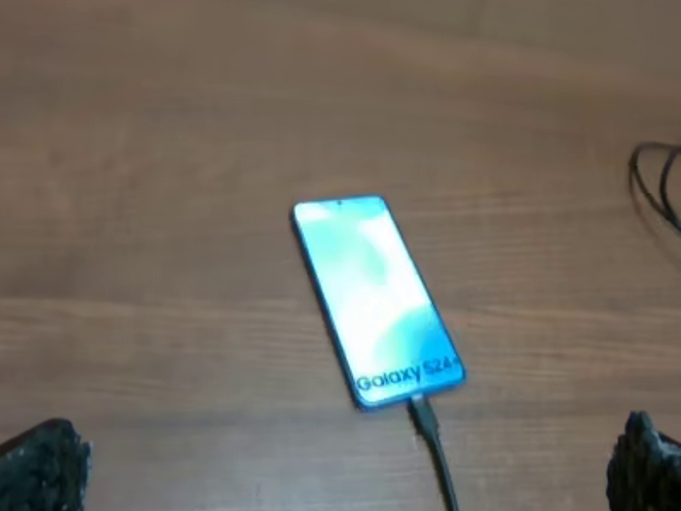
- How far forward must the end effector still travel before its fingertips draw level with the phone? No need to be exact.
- 24 cm
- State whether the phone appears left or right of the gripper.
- Right
